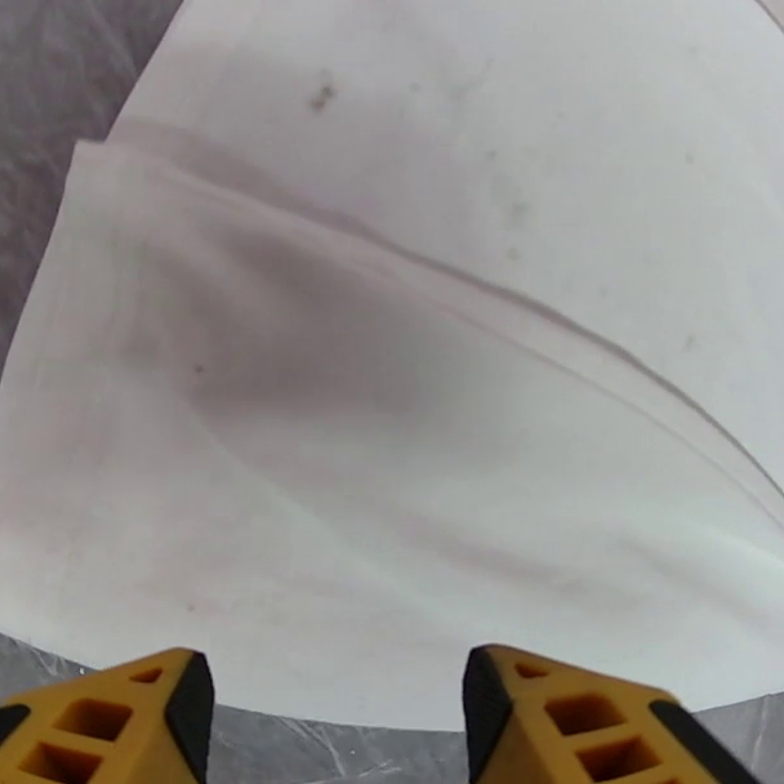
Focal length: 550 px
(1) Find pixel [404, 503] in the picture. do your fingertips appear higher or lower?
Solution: In the picture, the fingertips appear lower than pixel [404, 503].
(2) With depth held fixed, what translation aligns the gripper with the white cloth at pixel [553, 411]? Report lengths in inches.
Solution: Adjust 2.5 in to the right and 0.4 in up.
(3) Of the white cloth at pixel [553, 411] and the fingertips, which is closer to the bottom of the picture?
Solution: The fingertips are closer to the bottom edge than the white cloth at pixel [553, 411].
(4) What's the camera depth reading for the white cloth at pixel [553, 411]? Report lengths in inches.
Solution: That's 6.2 in.
